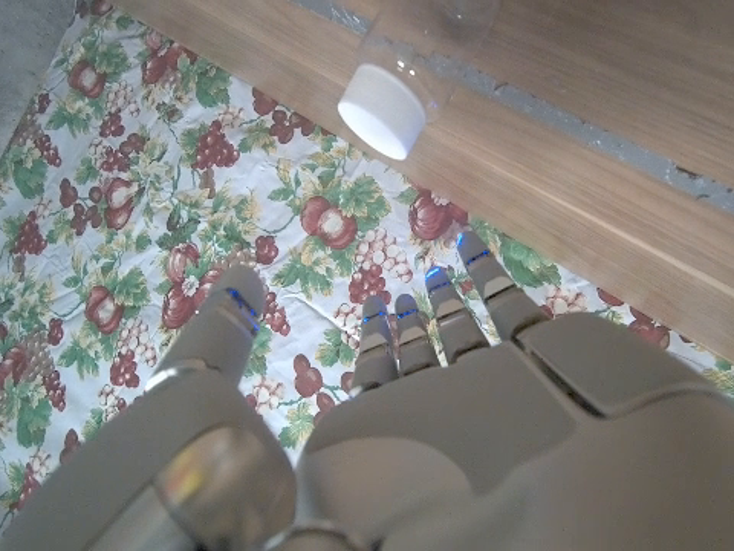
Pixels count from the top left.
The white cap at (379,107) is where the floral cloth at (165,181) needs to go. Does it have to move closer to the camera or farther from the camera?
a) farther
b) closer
b)
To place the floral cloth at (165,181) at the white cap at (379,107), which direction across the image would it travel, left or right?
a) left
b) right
b)
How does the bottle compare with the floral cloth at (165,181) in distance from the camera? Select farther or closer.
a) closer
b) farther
a)
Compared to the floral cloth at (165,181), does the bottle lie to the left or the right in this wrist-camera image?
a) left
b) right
b)
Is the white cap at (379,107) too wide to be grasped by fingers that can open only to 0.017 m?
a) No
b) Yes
b)
